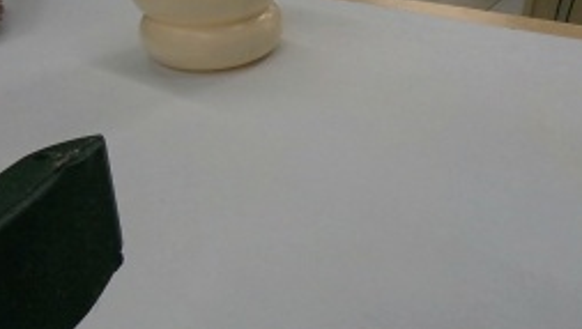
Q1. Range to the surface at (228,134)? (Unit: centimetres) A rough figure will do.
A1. 28 centimetres

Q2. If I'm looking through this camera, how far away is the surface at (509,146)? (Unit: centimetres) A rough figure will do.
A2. 25 centimetres

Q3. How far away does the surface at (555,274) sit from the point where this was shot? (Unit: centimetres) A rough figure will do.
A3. 18 centimetres

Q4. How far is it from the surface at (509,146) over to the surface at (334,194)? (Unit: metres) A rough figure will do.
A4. 0.10 metres

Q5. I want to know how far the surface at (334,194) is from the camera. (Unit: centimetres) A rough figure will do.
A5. 23 centimetres

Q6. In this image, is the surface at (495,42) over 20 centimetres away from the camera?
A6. yes

